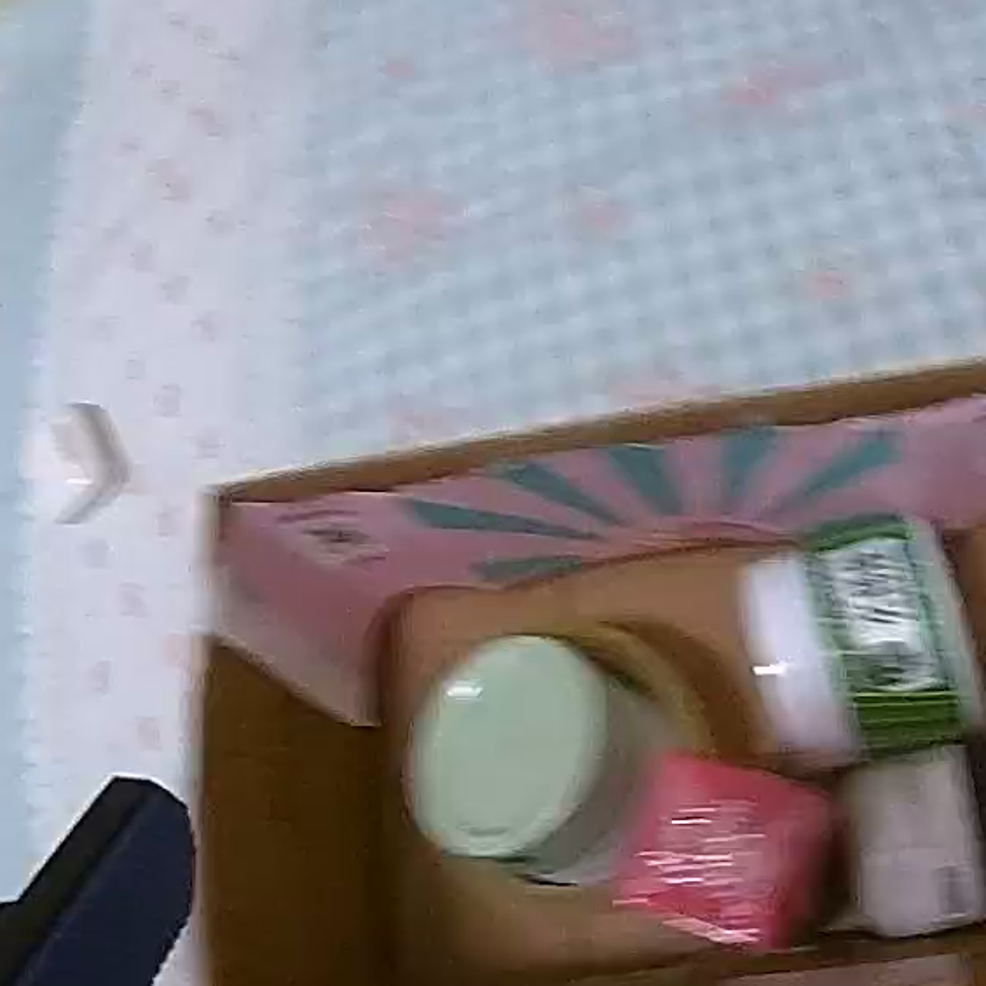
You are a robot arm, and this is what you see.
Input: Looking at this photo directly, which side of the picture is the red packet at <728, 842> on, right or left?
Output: right
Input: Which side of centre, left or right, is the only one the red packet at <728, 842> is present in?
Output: right
